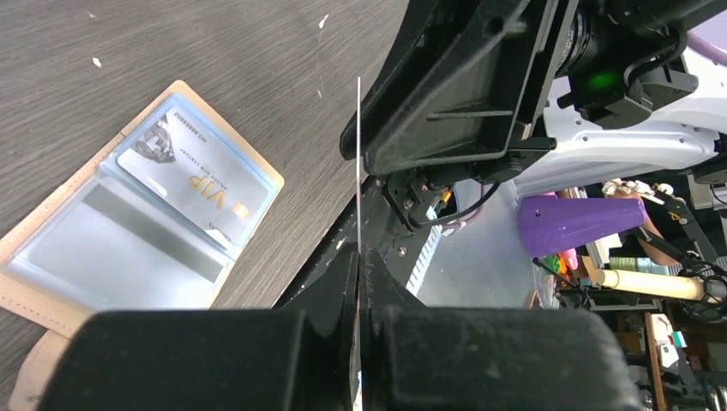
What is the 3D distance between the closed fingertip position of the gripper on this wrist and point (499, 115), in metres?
0.097

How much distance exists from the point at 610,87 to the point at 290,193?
0.797ft

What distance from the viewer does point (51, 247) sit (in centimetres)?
17.8

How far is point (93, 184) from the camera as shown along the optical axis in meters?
0.195

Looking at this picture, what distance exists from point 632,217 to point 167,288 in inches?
28.38

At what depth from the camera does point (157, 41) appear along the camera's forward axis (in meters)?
0.244

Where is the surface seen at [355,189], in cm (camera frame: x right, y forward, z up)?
(-0.8, 37.1, 1.7)

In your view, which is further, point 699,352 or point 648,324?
point 699,352

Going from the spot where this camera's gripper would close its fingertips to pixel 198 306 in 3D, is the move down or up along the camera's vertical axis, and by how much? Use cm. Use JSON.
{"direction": "down", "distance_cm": 4.3}

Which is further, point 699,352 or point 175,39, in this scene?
point 699,352

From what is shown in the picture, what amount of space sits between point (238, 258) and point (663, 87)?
315mm

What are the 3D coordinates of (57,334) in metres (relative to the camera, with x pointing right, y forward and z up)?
(-0.147, 0.176, -0.062)

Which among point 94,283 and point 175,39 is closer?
point 94,283

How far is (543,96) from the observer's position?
7.35 inches

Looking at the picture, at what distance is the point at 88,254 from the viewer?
18.8 cm

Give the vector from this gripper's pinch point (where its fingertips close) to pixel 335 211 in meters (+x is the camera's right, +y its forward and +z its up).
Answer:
(-0.023, 0.194, 0.013)

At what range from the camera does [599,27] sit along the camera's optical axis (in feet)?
0.720

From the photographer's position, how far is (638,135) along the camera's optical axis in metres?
0.380

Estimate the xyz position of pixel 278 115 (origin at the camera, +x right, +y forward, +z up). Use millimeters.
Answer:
(-72, 313, 77)

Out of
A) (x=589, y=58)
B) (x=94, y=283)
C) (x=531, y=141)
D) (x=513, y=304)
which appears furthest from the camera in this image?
(x=513, y=304)

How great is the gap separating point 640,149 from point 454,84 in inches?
13.34

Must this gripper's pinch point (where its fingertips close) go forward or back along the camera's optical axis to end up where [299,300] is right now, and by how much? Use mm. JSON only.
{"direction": "back", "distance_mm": 62}

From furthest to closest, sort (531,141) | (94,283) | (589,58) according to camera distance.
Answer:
(531,141) → (589,58) → (94,283)

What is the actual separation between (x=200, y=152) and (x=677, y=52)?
302 millimetres

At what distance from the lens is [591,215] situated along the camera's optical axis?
0.671m

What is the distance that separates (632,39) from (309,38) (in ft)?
0.874

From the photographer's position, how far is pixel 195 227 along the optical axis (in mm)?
231
